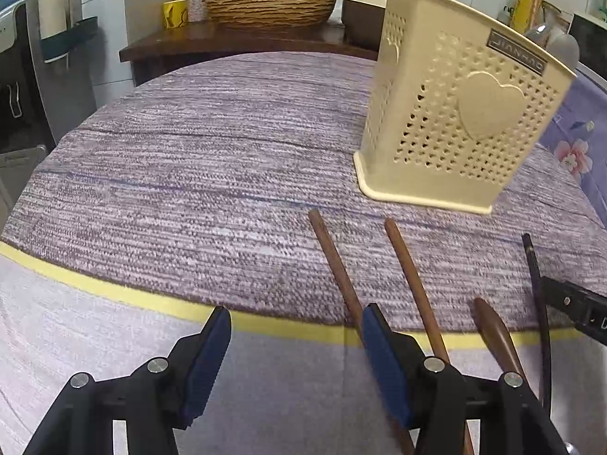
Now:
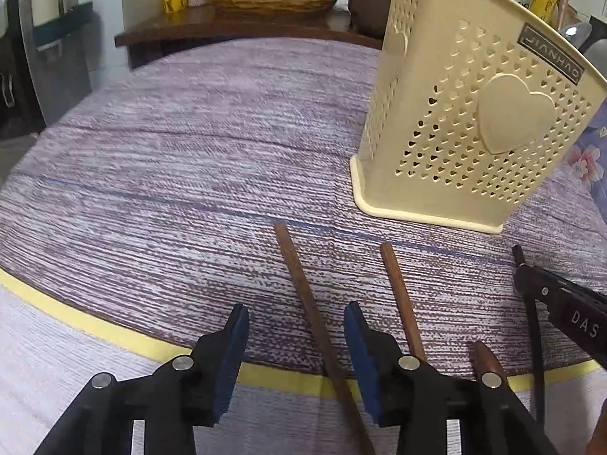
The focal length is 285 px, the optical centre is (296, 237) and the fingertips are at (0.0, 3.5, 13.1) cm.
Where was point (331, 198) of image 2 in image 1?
[340, 185]
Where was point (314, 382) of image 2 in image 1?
[338, 333]
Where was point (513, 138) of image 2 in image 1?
[490, 125]
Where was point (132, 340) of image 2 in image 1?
[170, 305]
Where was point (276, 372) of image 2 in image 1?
[303, 326]
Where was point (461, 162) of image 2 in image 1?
[448, 149]
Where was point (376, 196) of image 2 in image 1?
[378, 183]
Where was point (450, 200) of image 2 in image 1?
[442, 184]
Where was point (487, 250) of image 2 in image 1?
[479, 228]
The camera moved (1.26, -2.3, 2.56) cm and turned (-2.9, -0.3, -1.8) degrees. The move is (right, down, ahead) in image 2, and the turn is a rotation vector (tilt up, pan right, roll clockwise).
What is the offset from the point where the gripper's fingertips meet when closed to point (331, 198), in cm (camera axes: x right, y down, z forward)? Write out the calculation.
Match in image 1: (340, 185)
Lens distortion: small
Corrected for the turn = (340, 185) rotated by (2.9, 0.3, 1.8) degrees = (344, 171)
Parallax in y = 171 − 198 = -27 px
Pixels from centre = 171 − 237 = -66 px
Depth = (focal length × move down − pixels from centre × move ahead) ÷ parallax = (285 × (-2.3) − (-66) × 2.56) ÷ (-27) = (-655.5 − (-168.96)) ÷ (-27) = -486.54 ÷ (-27) = 18.0 cm
Right of the camera = (x − centre x) × depth ÷ focal length = (331 − 296) × 18.0 ÷ 285 = 2.2 cm
Down from the camera = (y − centre y) × depth ÷ focal length = (198 − 237) × 18.0 ÷ 285 = -2.5 cm
From the fingertips = (right, down, depth) − fingertips = (2.2, -2.5, 18.0) − (0.0, 3.5, 13.1) = (2.2, -6.0, 4.9) cm
Between the fingers? no
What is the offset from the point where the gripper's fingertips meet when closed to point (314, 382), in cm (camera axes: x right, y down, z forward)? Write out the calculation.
Match in image 1: (338, 333)
Lens distortion: too large to triangulate
Depth ≈ 11.9 cm
Right of the camera ≈ 0.8 cm
Down from the camera ≈ 6.7 cm
From the fingertips = (right, down, depth) − fingertips = (0.8, 6.7, 11.9) − (0.0, 3.5, 13.1) = (0.8, 3.2, -1.2) cm
Between the fingers? no
